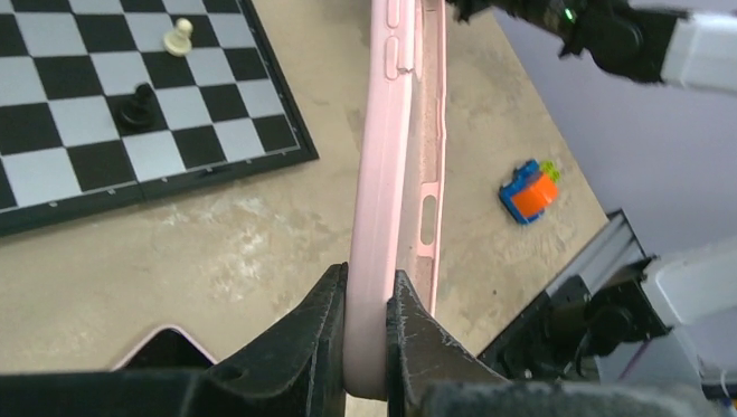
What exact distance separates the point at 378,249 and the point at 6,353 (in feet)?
0.995

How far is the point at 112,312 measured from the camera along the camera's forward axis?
1.120 ft

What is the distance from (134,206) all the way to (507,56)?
59.3 cm

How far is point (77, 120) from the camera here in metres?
0.349

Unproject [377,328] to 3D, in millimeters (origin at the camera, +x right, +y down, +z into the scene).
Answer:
(2, 27, 111)

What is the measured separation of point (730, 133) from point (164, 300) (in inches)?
27.69

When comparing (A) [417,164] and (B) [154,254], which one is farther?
(B) [154,254]

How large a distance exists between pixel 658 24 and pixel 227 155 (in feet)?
1.199

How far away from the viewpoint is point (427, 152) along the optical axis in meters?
0.196

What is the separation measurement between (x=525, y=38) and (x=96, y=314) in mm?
699

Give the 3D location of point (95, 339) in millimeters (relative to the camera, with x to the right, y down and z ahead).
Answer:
(-182, 87, 331)

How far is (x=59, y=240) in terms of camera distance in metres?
0.339

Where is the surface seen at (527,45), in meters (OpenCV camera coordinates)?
(0.258, -0.265, 0.759)

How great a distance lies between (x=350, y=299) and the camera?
0.382 ft

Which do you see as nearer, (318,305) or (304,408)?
(304,408)

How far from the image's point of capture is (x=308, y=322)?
99 mm

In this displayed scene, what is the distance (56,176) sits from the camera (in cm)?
33.1

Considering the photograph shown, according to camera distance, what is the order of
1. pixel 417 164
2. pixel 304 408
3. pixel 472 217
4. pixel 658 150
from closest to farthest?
pixel 304 408 → pixel 417 164 → pixel 472 217 → pixel 658 150

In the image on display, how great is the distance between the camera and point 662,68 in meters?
0.375

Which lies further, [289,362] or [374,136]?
[374,136]

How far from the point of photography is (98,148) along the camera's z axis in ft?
1.153

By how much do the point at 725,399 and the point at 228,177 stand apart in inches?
31.63

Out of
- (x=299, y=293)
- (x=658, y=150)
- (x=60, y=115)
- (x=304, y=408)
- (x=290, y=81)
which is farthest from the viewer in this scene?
(x=658, y=150)
